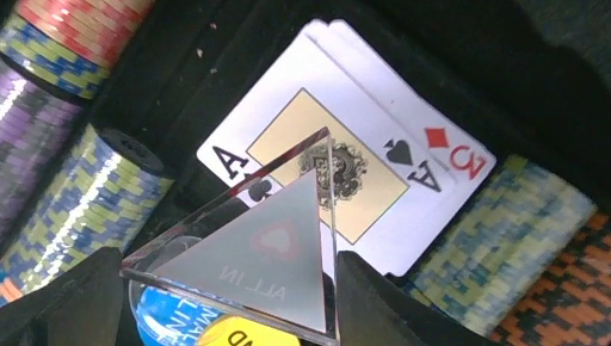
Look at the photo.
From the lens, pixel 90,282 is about four inches away.
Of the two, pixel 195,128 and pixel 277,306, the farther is pixel 195,128.
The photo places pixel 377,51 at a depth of eight inches.
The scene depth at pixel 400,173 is eight inches.
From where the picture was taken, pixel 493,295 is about eight inches away.
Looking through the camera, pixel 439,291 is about eight inches away.
